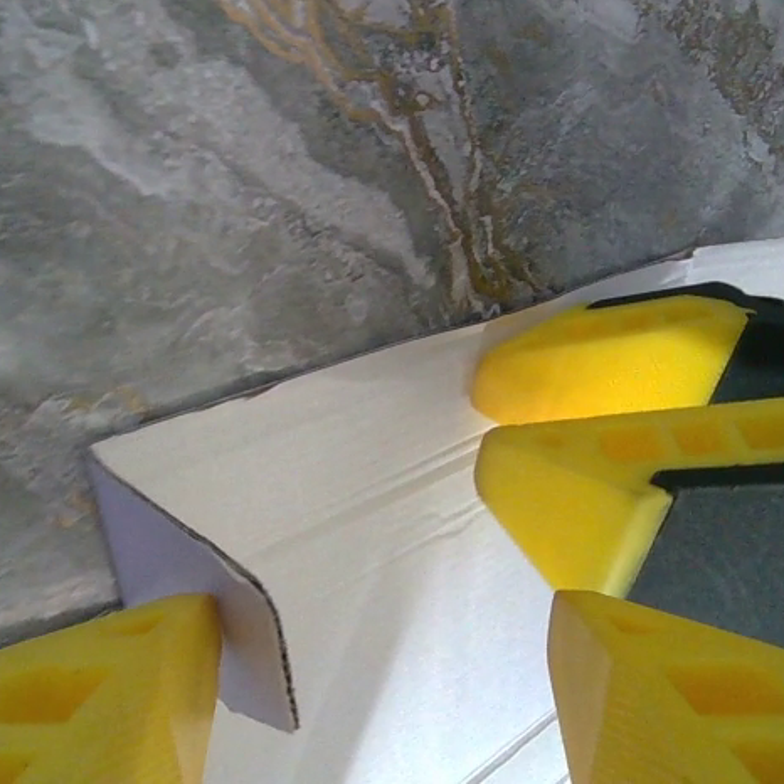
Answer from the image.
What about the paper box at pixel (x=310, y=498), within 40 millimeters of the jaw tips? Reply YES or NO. NO
